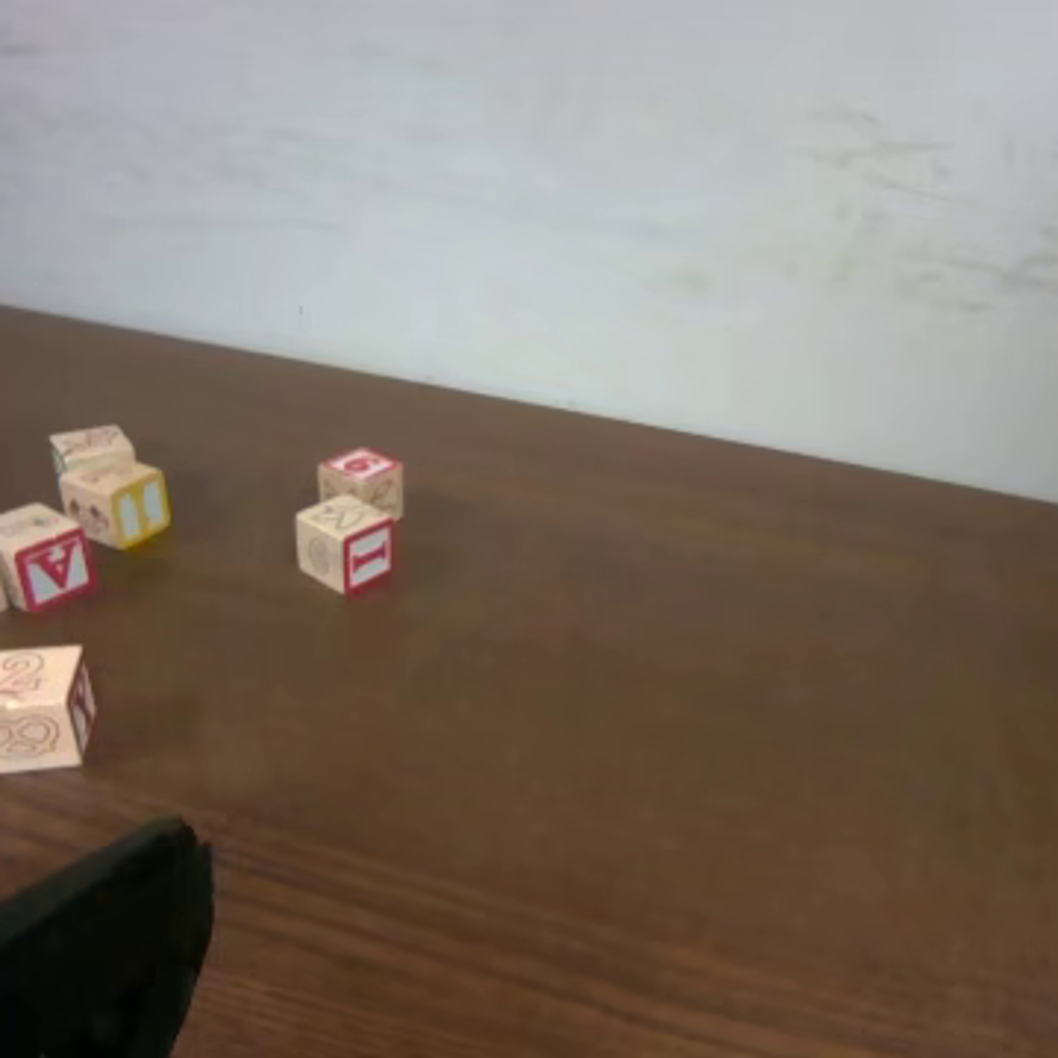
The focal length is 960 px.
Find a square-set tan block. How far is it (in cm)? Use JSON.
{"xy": [30, 706], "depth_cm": 30.3}
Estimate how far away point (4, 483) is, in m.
0.471
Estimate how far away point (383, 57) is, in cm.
56.3
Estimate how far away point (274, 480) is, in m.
0.511
